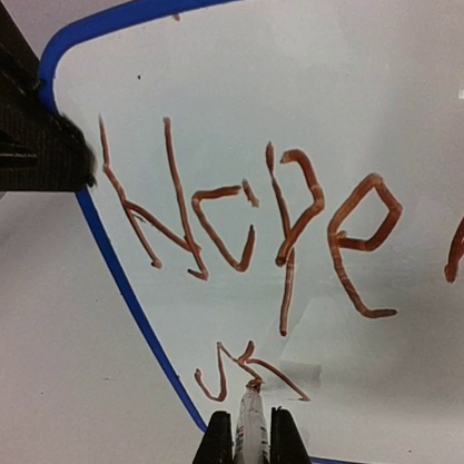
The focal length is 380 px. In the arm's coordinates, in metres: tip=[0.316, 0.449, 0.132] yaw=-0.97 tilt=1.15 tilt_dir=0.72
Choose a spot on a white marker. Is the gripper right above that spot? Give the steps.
White marker: at (252, 425)
Going straight down, the gripper lands at: (262, 421)
Error right in the image ≈ -0.003 m
Error up in the image ≈ -0.002 m
Image right, in the arm's axes = (cos(yaw), sin(yaw)) = (cos(-0.97), sin(-0.97)) = (0.565, -0.825)
Image up, in the arm's axes = (-sin(yaw), cos(yaw)) = (0.825, 0.565)
Move = error right × image right + error up × image up = -0.003 × (0.565, -0.825) + (-0.002) × (0.825, 0.565) = (-0.003, 0.001) m
Goal = tip + move = (0.316, 0.449) + (-0.003, 0.001) = (0.313, 0.450) m
Length of the move = √((-0.003)² + 0.001²) = 0.003 m
Lined up (within 0.02 m)? 0.003 < 0.02, so yes
